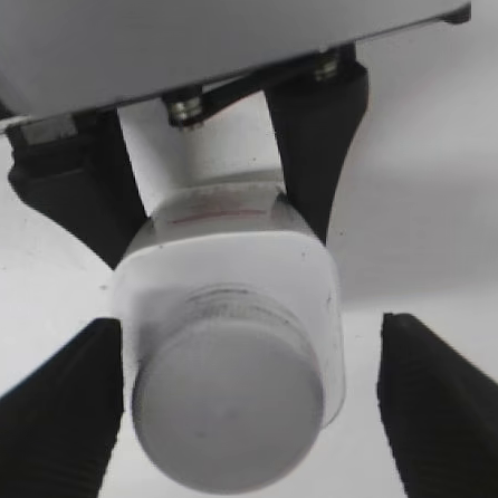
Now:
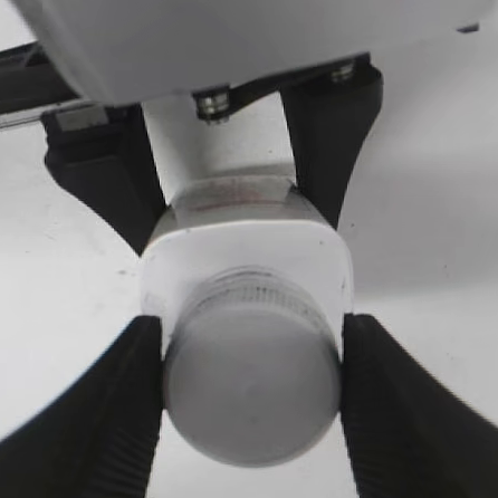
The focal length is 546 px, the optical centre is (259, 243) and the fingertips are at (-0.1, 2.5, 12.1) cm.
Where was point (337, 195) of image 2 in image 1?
[325, 203]
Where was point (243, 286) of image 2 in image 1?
[218, 305]
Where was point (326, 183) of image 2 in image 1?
[312, 190]
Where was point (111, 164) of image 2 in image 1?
[78, 178]
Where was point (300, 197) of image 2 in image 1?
[286, 205]
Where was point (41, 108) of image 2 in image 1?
[7, 121]
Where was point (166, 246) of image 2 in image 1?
[138, 263]
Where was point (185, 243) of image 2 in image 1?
[158, 260]
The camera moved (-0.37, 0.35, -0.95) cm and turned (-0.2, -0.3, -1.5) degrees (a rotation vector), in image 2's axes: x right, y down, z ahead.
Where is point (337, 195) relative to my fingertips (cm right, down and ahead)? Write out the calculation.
Match in image 1: (325, 203)
Lens distortion: small, but the shift is too small to rely on once the turn is undone
Estimated depth ≈ 17.0 cm
Right of the camera = (x − centre x) × depth / focal length = (337 − 259) × 17.0 / 546 = 2.4 cm
Down from the camera = (y − centre y) × depth / focal length = (195 − 243) × 17.0 / 546 = -1.5 cm
Offset = (right, down, depth) − fingertips = (2.4, -1.5, 17.0) − (-0.1, 2.5, 12.1) = (2.5, -4.0, 4.9) cm
Between the fingers? no
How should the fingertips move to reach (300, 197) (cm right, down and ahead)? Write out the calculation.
Match in image 1: (286, 205)
Lens distortion: small
Corrected for the turn = (286, 205) rotated by (0.2, 0.3, 1.5) degrees = (290, 204)
Parallax in x = 290 − 300 = -10 px
Pixels from centre = 290 − 259 = 31 px
Depth = (focal length × move right − pixels from centre × move ahead) / parallax = (546 × (-0.37) − 31 × (-0.95)) / (-10) = (-202.02 − (-29.45)) / (-10) = -172.57 / (-10) = 17.3 cm
Right of the camera = (x − centre x) × depth / focal length = (300 − 259) × 17.3 / 546 = 1.3 cm
Down from the camera = (y − centre y) × depth / focal length = (197 − 243) × 17.3 / 546 = -1.5 cm
Offset = (right, down, depth) − fingertips = (1.3, -1.5, 17.3) − (-0.1, 2.5, 12.1) = (1.4, -4.0, 5.2) cm
Between the fingers? no
